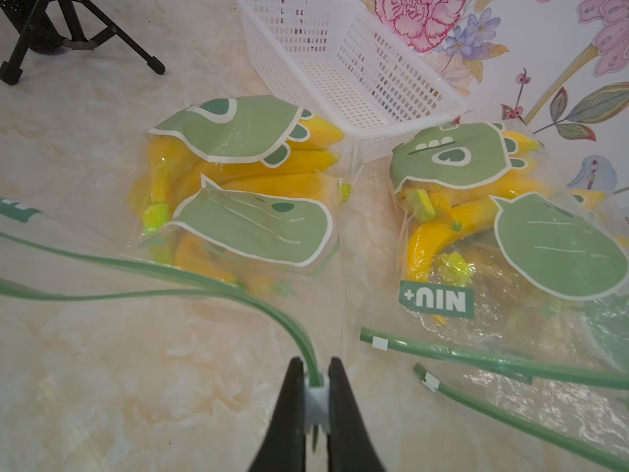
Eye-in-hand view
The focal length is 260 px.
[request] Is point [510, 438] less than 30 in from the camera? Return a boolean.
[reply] true
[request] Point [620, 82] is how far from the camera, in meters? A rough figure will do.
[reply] Depth: 0.34 m.
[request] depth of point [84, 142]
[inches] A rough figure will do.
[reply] It's roughly 12 in from the lens.
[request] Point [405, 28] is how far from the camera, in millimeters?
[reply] Point [405, 28] sits about 475 mm away.
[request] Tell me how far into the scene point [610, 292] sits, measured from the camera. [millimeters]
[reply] Somewhere near 229 mm.
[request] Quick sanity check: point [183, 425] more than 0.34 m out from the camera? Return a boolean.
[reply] false
